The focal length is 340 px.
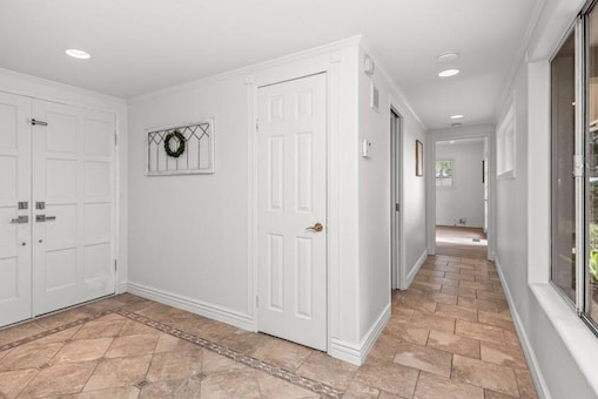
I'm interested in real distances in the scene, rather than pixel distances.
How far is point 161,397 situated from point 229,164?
6.04ft

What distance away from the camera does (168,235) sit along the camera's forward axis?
351 centimetres

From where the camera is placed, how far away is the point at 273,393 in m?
2.10

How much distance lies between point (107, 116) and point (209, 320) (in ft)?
8.34

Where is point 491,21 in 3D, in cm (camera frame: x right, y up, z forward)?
(120, 112, 217)

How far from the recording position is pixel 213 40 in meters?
2.32

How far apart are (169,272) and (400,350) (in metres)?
2.34

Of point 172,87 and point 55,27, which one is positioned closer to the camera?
point 55,27

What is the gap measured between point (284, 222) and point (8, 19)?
2.30 m

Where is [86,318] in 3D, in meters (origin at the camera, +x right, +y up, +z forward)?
(-2.06, -1.15, 3.14)

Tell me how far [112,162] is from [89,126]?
0.46m

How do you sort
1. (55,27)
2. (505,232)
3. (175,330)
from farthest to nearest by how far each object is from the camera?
1. (505,232)
2. (175,330)
3. (55,27)

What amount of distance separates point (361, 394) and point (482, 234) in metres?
7.92

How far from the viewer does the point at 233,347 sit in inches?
104

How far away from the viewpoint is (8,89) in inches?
111

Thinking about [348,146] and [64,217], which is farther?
[64,217]

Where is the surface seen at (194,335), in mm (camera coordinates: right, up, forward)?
(-907, -1158, 2861)

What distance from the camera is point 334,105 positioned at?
2.48 m

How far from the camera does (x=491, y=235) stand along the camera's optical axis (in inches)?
235

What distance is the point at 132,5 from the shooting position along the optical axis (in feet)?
6.00

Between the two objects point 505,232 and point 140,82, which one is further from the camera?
point 505,232

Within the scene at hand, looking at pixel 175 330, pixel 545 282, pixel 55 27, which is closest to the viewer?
pixel 55 27

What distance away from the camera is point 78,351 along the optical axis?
2.52 m
